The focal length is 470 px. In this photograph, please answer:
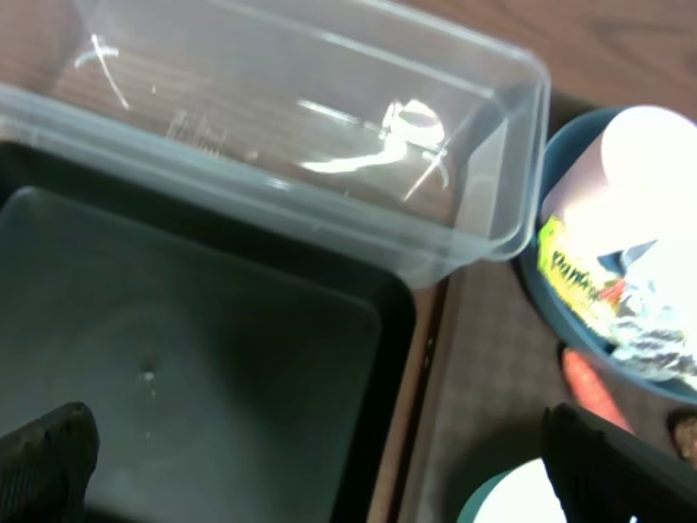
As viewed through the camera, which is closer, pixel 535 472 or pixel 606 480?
pixel 606 480

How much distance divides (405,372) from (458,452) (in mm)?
69

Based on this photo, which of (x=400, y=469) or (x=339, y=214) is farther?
(x=400, y=469)

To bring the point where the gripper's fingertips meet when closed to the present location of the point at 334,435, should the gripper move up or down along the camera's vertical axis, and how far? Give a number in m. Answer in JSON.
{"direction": "down", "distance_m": 0.066}

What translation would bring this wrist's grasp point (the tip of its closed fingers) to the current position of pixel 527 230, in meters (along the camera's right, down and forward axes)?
(0.092, -0.049, 0.135)

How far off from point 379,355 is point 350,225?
0.095 m

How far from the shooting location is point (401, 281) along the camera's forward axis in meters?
0.269

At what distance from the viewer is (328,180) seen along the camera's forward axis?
329 millimetres

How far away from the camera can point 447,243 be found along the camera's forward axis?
8.80 inches

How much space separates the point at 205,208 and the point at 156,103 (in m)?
0.114

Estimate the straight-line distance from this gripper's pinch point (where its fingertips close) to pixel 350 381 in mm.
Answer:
194

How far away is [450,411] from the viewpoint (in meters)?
0.290

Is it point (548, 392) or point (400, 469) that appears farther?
point (548, 392)

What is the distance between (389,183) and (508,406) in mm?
166

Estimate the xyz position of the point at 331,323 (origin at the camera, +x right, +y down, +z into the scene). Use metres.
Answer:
(-0.011, 0.038, 0.294)

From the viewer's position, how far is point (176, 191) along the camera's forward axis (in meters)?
0.255

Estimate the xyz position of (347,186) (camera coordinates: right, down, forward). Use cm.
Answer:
(-0.1, -5.2, 33.0)

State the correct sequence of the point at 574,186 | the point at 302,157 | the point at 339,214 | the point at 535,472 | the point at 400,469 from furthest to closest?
the point at 302,157
the point at 574,186
the point at 400,469
the point at 535,472
the point at 339,214

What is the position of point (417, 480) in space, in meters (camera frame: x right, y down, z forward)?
(0.039, 0.125, 0.272)

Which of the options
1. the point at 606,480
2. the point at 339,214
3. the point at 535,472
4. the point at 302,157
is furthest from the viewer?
the point at 302,157

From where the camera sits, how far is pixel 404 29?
0.890 ft

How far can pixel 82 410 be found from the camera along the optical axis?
88mm

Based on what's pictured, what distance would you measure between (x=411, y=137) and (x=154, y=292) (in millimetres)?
209

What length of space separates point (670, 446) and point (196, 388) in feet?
0.978

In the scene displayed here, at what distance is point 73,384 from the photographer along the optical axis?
25.3cm

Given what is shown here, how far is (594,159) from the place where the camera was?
0.276m

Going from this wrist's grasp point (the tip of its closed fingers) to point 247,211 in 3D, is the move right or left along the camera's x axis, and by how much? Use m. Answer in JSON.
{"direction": "left", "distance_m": 0.049}
